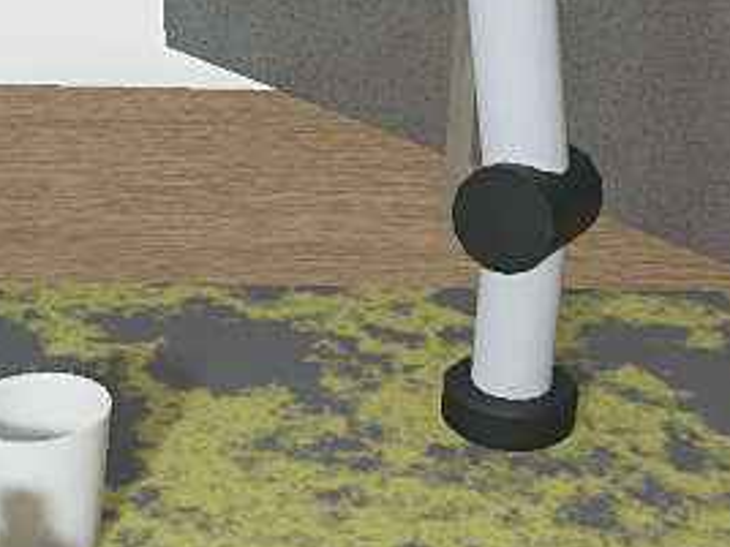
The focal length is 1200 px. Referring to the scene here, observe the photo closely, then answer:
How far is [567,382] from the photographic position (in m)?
0.920

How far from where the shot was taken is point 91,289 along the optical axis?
1.126 meters

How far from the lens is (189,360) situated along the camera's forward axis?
1.002 meters

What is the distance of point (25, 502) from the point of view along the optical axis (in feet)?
2.274

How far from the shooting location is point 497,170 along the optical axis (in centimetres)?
82.0

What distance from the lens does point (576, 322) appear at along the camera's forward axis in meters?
1.104

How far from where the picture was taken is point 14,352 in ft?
3.287

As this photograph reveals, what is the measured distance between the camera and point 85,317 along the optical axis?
3.513 feet

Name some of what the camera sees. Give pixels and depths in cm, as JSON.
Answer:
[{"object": "cup", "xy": [39, 477], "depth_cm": 68.5}]
